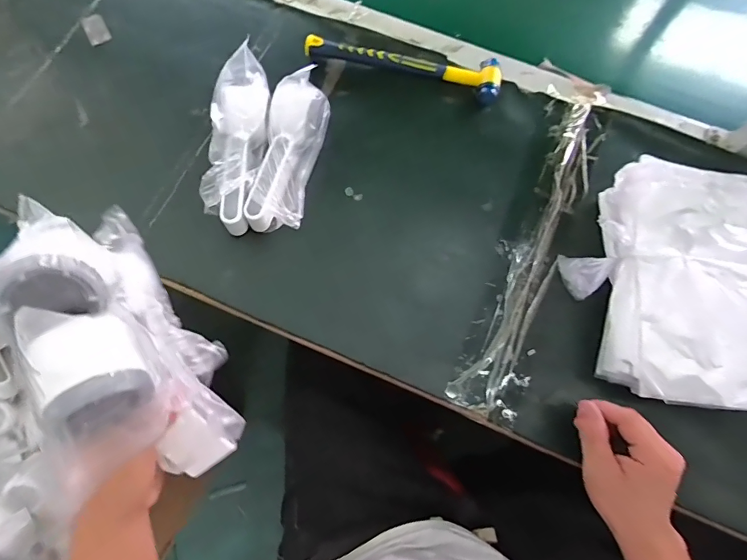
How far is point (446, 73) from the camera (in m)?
0.546
